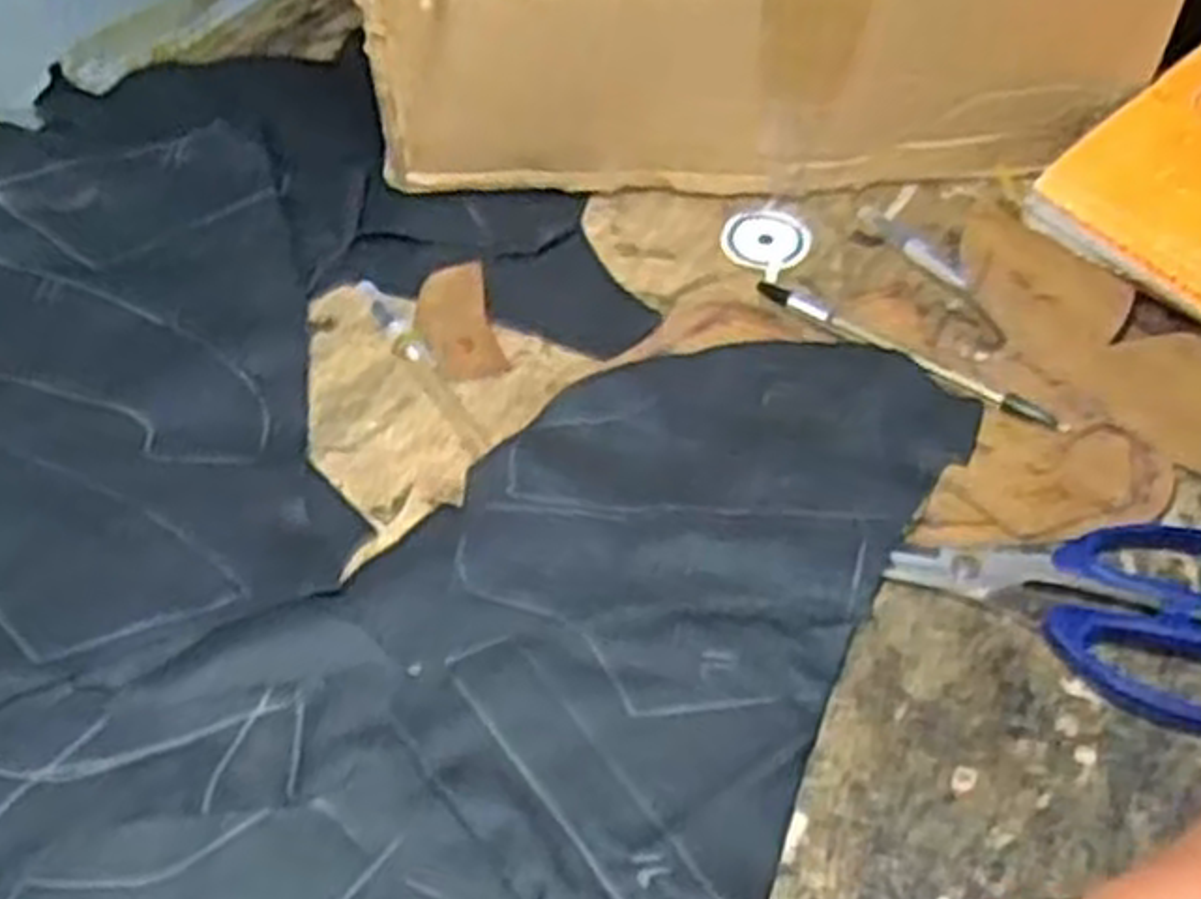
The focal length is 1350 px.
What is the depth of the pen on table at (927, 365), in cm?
55.7
